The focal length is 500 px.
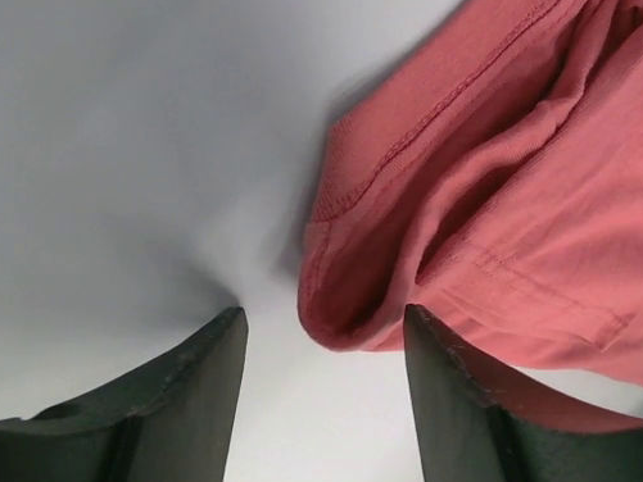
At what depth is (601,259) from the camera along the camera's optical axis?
0.213m

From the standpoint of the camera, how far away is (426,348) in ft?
0.372

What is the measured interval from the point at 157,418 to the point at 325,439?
16.2 cm

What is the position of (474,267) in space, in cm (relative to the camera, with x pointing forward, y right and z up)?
(16.9, 5.1, -0.9)

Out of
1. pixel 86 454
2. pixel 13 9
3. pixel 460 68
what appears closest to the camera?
pixel 86 454

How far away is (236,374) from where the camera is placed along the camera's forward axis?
0.138 meters

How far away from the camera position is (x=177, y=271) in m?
0.132

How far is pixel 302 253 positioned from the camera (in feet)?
0.494

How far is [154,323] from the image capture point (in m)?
0.138

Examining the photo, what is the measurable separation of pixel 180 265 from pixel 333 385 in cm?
9.5

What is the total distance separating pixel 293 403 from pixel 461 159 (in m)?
0.110

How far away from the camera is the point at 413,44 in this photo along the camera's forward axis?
0.131 m

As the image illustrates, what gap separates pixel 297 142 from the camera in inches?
5.08

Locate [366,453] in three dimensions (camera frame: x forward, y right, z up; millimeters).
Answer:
(250, 22, -107)

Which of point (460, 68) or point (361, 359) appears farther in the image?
point (361, 359)

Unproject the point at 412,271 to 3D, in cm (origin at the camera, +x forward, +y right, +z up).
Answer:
(15.0, 2.7, -0.9)

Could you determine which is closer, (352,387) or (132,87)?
(132,87)

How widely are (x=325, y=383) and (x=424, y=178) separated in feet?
0.304

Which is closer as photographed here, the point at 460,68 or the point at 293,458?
the point at 460,68

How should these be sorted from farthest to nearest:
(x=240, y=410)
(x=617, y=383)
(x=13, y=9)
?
(x=617, y=383) > (x=240, y=410) > (x=13, y=9)

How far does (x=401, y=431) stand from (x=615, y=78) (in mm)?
188

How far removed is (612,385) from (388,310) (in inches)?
13.03

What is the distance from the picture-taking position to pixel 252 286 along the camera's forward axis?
0.149 meters
